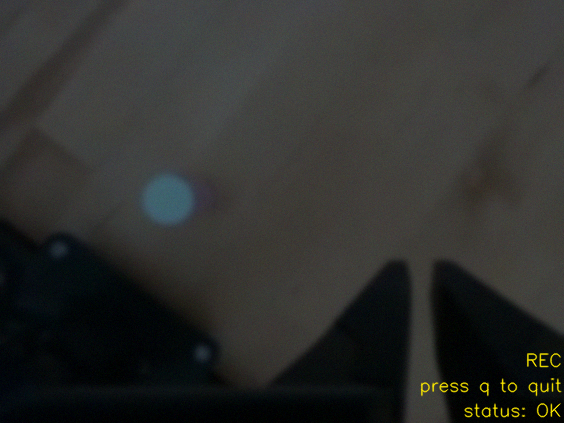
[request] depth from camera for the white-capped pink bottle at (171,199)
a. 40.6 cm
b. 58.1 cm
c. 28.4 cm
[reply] c.
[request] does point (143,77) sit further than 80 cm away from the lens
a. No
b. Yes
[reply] a.
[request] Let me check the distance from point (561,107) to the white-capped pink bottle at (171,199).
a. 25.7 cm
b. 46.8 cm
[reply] a.
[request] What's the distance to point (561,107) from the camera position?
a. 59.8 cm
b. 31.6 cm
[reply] b.
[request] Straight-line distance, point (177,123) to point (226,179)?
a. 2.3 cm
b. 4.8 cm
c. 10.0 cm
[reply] b.
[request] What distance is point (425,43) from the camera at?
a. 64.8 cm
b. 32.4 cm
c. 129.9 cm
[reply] b.
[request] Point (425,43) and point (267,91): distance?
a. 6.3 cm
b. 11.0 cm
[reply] b.
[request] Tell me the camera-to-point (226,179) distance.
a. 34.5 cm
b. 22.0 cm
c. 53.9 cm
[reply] a.
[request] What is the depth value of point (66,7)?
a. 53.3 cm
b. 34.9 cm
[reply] b.
